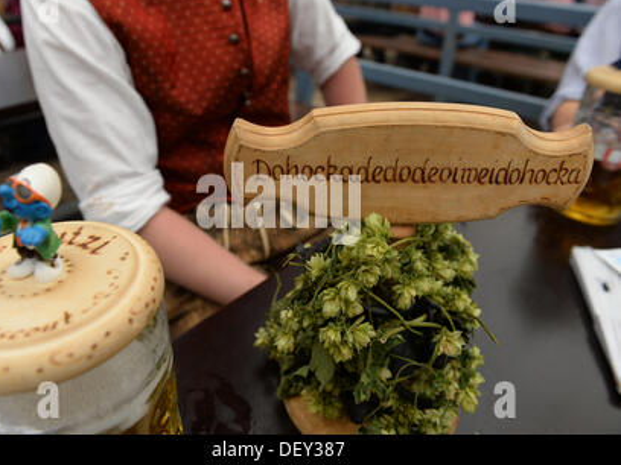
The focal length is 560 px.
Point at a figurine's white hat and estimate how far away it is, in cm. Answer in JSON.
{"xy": [41, 181], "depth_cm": 28.4}
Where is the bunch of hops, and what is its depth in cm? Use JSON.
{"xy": [381, 330], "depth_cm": 36.4}
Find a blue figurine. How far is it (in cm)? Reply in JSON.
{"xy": [28, 221], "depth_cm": 28.2}
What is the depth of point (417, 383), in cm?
38.7
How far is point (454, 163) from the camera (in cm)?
35.3
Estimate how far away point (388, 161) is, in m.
0.353
